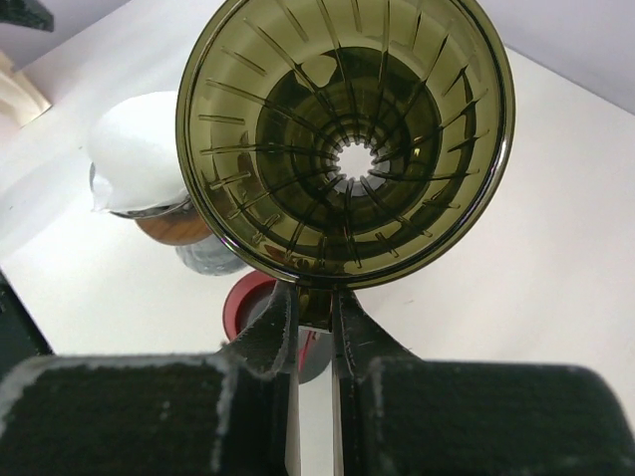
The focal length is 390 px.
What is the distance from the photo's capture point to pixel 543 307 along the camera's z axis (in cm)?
40.2

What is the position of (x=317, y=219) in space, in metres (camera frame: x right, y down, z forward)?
(0.000, -0.008, 0.176)

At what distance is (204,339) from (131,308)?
0.097 m

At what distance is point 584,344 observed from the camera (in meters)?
0.384

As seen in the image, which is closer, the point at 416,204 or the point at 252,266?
the point at 252,266

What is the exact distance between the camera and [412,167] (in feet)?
0.561

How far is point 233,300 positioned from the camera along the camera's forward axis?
298mm

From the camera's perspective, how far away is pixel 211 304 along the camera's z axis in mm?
435

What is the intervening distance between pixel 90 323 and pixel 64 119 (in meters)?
0.321

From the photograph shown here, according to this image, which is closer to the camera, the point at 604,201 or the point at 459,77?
the point at 459,77

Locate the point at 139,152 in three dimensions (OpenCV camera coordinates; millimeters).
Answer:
(-149, -71, 326)

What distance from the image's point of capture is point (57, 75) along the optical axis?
24.05 inches

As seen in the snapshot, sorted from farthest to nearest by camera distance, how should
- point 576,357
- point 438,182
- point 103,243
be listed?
point 103,243
point 576,357
point 438,182

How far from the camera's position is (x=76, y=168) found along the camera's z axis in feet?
1.744

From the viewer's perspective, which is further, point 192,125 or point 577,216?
point 577,216

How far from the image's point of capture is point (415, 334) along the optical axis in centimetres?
40.3

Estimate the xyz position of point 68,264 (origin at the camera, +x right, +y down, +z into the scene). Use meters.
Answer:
(-0.303, 0.032, 0.472)

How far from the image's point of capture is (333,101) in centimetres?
17.7

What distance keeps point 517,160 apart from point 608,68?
0.185 m

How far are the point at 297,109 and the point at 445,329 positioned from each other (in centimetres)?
30.9

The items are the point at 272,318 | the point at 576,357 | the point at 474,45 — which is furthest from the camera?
the point at 576,357

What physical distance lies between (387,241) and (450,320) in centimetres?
29.4

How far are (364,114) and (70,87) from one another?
23.78 inches
